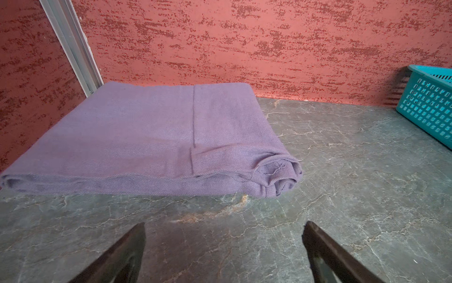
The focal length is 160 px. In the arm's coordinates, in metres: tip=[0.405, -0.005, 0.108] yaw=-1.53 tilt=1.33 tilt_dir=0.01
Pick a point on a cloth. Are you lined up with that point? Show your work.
Cloth: pixel (181, 139)
Spot straight below the gripper: (213, 272)
Error right in the picture ~ -0.062 m
Error up in the picture ~ 0.158 m
Picture right, in the arm's axes = (cos(yaw), sin(yaw)) = (cos(-1.53), sin(-1.53)) = (0.041, -0.999)
Picture up, in the arm's axes = (-sin(yaw), cos(yaw)) = (0.999, 0.041)
Move = error right * picture right + error up * picture up = -0.062 * (0.041, -0.999) + 0.158 * (0.999, 0.041) = (0.155, 0.068) m
Target = tip + move = (0.405, -0.005) + (0.155, 0.068) = (0.560, 0.063) m
Length of the move = sqrt(0.155**2 + 0.068**2) = 0.169 m
Lined up (within 0.02 m)? 0.169 >= 0.02, so no
